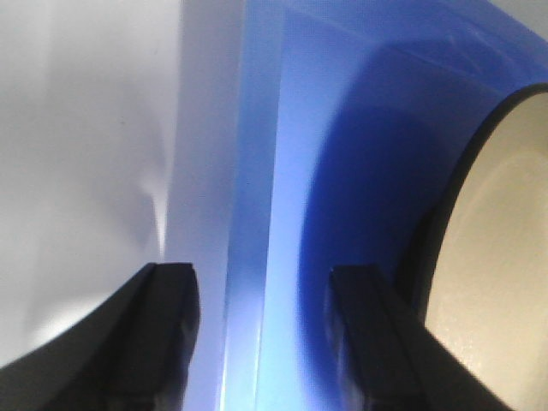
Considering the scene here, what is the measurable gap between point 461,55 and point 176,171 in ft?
0.53

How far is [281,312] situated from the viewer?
17.6 centimetres

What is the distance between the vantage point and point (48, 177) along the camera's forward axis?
5.21 inches

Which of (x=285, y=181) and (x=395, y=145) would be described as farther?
(x=395, y=145)

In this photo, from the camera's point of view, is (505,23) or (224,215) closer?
(224,215)

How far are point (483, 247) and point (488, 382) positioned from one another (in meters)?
0.07

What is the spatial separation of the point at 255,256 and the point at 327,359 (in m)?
0.07

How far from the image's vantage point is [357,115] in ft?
0.66

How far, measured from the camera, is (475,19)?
20.5cm

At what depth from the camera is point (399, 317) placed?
8.4cm

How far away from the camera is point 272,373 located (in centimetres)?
16.6

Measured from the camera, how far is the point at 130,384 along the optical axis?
70mm

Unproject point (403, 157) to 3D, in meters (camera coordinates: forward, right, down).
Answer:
(0.218, 0.072, -0.015)

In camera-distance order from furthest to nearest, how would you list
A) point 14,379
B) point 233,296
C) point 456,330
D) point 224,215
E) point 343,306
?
1. point 456,330
2. point 224,215
3. point 233,296
4. point 343,306
5. point 14,379

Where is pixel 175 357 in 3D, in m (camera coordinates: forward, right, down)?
(0.082, -0.017, 0.033)

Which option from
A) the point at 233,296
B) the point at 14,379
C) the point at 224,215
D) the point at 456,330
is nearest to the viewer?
the point at 14,379

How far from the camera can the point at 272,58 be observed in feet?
0.47

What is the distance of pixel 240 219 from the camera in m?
0.14

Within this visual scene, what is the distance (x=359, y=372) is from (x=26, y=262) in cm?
10.8

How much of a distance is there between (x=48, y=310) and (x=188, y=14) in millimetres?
109

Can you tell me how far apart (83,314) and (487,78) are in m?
0.23

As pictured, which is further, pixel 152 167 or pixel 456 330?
pixel 456 330

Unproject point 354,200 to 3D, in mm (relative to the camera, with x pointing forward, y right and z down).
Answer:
(203, 43, 7)
